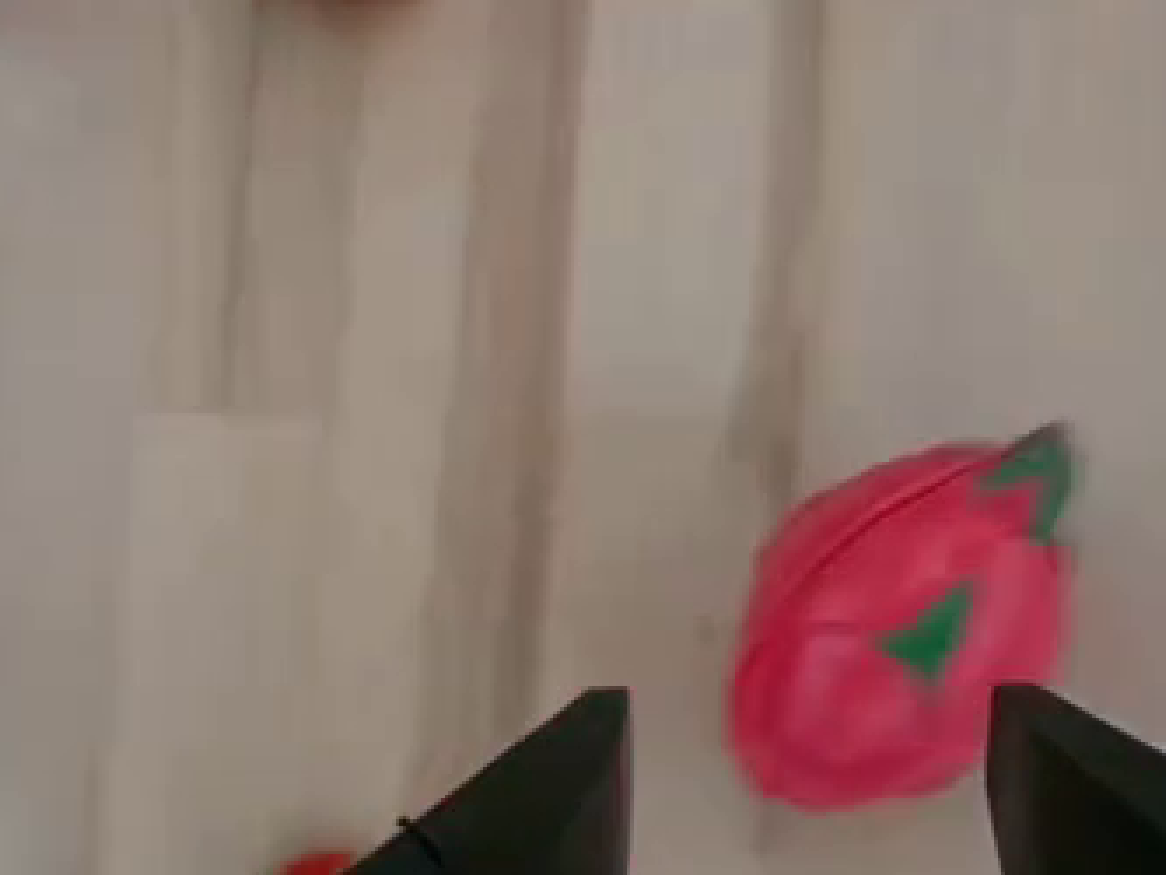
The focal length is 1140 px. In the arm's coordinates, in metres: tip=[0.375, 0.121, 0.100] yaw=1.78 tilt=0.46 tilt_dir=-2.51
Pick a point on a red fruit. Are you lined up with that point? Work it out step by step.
Red fruit: at (908, 607)
Where the gripper would land: (853, 691)
Gap right in the picture ≈ 0.008 m
Gap up in the picture ≈ 0.013 m
Picture right, in the arm's axes = (cos(yaw), sin(yaw)) = (cos(1.78), sin(1.78)) = (-0.208, 0.978)
Picture up, in the arm's axes = (-sin(yaw), cos(yaw)) = (-0.978, -0.208)
Move = gap right · picture right + gap up · picture up = 0.008 · (-0.208, 0.978) + 0.013 · (-0.978, -0.208) = (-0.014, 0.005) m
Goal = tip + move = (0.375, 0.121) + (-0.014, 0.005) = (0.361, 0.126) m
Distance to move = √((-0.014)² + 0.005²) = 0.015 m
Lined up (within 0.02 m)? 0.015 < 0.02, so yes
